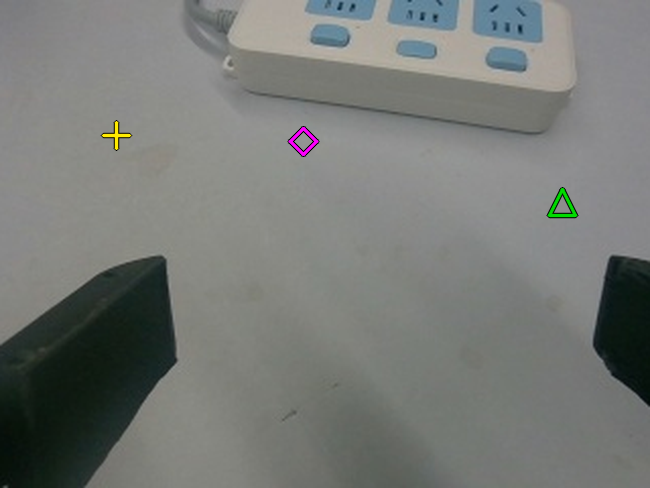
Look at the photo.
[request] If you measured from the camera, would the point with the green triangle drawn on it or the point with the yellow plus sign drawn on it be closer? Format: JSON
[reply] {"estimate": "point with the green triangle drawn on it"}
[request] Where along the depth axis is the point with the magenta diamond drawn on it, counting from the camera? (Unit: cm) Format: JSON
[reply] {"estimate_cm": 21.9}
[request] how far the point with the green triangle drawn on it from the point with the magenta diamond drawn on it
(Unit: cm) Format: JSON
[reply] {"estimate_cm": 12.5}
